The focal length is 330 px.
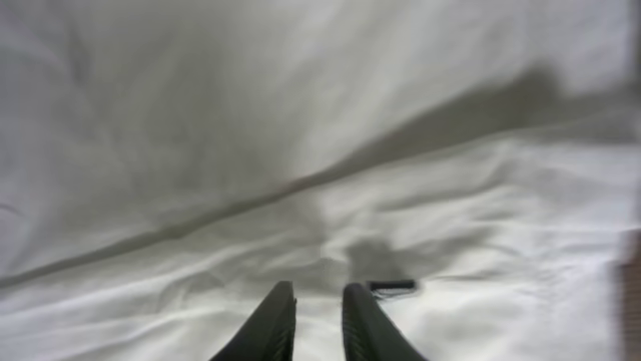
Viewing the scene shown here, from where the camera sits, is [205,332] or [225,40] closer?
[225,40]

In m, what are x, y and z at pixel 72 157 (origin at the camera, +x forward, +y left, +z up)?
(0.113, 0.086, 0.008)

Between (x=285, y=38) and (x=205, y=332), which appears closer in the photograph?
(x=285, y=38)

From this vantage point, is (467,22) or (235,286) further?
(235,286)

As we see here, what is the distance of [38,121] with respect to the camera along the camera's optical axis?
111mm

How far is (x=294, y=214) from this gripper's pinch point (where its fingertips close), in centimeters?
3.3

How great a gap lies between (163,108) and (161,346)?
0.095 metres

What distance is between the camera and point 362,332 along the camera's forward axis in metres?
0.070

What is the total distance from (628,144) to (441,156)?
65mm

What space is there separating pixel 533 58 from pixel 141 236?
15.0 cm

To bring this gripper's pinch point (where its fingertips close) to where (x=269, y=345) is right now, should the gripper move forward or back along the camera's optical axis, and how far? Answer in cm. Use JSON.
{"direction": "back", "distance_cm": 3.1}

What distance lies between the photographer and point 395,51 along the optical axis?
0.106 m

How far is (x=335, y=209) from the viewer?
118mm

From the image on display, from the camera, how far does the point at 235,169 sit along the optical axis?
11.5 centimetres

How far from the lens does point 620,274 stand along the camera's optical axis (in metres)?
0.123

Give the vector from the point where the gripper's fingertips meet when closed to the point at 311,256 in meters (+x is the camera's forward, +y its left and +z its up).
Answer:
(0.027, 0.002, 0.006)

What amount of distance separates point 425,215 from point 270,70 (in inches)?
2.91

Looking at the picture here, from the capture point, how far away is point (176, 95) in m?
0.109

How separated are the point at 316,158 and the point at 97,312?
10.6 cm

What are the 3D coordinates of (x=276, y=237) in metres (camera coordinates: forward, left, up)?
(0.120, 0.015, -0.021)

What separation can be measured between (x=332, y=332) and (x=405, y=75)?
0.100 meters

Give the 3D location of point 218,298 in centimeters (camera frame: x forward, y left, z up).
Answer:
(12.6, 3.8, -4.6)

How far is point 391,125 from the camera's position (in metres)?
0.111

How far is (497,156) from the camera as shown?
113mm

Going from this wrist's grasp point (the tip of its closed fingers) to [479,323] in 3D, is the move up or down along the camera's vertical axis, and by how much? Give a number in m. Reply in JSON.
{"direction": "down", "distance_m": 0.022}
